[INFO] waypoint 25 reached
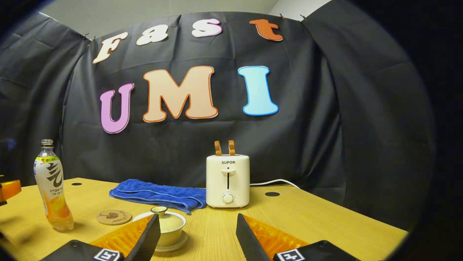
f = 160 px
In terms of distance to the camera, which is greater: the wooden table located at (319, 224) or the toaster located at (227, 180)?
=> The toaster.
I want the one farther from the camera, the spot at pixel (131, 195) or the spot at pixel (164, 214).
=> The spot at pixel (131, 195).
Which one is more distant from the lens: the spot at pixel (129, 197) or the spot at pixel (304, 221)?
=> The spot at pixel (129, 197).
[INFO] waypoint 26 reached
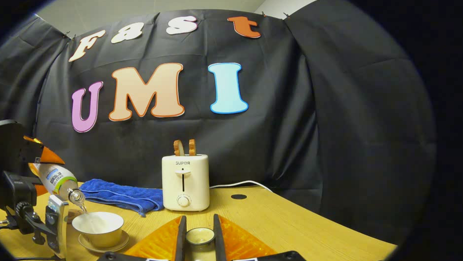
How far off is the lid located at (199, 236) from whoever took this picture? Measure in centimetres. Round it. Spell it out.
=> Ten centimetres.
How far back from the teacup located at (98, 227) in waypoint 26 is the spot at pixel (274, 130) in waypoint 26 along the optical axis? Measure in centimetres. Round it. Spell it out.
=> Sixty-five centimetres.
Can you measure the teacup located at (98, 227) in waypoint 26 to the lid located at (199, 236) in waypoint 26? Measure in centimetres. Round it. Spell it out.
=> Twenty centimetres.
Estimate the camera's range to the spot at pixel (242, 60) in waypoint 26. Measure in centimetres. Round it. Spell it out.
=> Eighty-nine centimetres.
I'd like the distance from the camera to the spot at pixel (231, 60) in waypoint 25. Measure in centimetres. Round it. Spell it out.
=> Ninety-one centimetres.
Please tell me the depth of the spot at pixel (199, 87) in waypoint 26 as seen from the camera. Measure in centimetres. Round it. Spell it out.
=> Eighty-two centimetres.
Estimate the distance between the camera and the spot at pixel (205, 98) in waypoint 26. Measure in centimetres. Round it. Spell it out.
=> Eighty-two centimetres.
